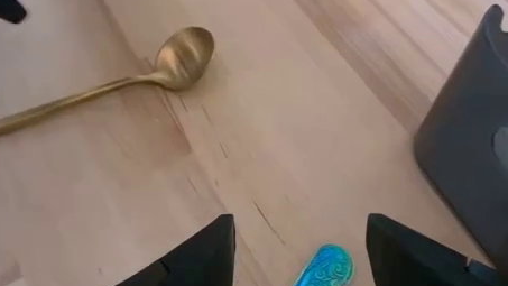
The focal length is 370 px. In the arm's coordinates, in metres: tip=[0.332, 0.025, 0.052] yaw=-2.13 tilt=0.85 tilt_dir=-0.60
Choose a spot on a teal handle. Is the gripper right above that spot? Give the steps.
Teal handle: pixel (325, 276)
Spot straight below the gripper: (289, 275)
Error right in the picture ≈ 0.017 m
Error up in the picture ≈ -0.001 m
Picture right, in the arm's axes = (cos(yaw), sin(yaw)) = (cos(-2.13), sin(-2.13)) = (-0.531, -0.848)
Picture up, in the arm's axes = (-sin(yaw), cos(yaw)) = (0.848, -0.531)
Move = error right × picture right + error up × picture up = 0.017 × (-0.531, -0.848) + (-0.001) × (0.848, -0.531) = (-0.010, -0.014) m
Goal = tip + move = (0.332, 0.025) + (-0.010, -0.014) = (0.322, 0.011) m
Distance to move = √((-0.010)² + (-0.014)²) = 0.017 m
Lined up (within 0.02 m)? 0.017 < 0.02, so yes
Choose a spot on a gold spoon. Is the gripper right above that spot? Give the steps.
Gold spoon: pixel (183, 56)
Spot straight below the gripper: (289, 275)
Error right in the picture ≈ -0.060 m
Error up in the picture ≈ 0.116 m
Picture right, in the arm's axes = (cos(yaw), sin(yaw)) = (cos(-2.13), sin(-2.13)) = (-0.531, -0.848)
Picture up, in the arm's axes = (-sin(yaw), cos(yaw)) = (0.848, -0.531)
Move = error right × picture right + error up × picture up = -0.060 × (-0.531, -0.848) + 0.116 × (0.848, -0.531) = (0.130, -0.011) m
Goal = tip + move = (0.332, 0.025) + (0.130, -0.011) = (0.462, 0.014) m
Distance to move = √(0.130² + (-0.011)²) = 0.130 m
Lined up (within 0.02 m)? 0.130 ≥ 0.02, so no
